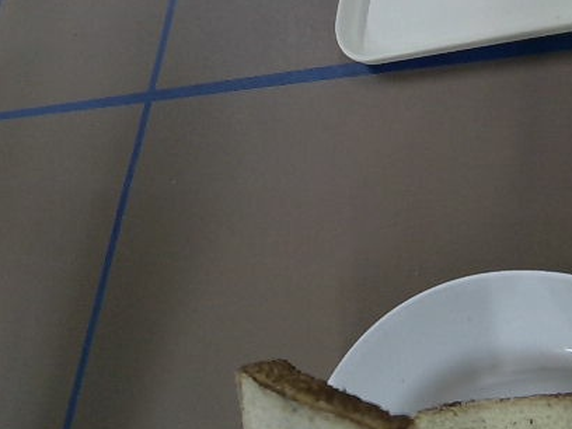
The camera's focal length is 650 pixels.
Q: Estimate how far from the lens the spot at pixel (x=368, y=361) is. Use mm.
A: 313
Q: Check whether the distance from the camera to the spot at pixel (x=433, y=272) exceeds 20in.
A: no
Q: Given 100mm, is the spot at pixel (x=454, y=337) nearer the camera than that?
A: no
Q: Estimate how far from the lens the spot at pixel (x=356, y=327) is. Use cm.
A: 36.4
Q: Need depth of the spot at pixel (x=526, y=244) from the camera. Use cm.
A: 31.0
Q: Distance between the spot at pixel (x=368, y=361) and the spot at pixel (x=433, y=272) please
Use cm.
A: 6.2
